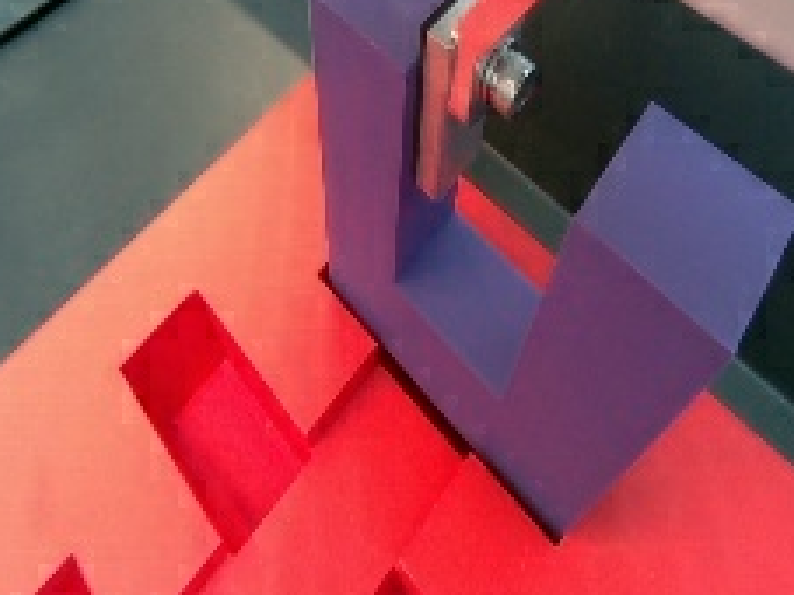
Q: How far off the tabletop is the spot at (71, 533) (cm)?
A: Its height is 5.3 cm.
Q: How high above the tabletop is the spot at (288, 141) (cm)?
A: Its height is 5.1 cm.
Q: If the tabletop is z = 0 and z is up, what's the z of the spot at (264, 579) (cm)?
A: Its height is 4.6 cm.
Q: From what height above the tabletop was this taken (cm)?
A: The camera is at 22.4 cm.
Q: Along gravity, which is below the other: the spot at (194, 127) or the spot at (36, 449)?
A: It's the spot at (194, 127).
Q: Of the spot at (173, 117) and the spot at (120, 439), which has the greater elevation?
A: The spot at (120, 439) is higher.
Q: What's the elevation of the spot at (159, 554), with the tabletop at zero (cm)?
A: Its height is 5.3 cm.
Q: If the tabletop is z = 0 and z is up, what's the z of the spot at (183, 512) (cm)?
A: It's 5.3 cm up.
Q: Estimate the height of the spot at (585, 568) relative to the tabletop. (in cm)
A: It's 5.4 cm up.
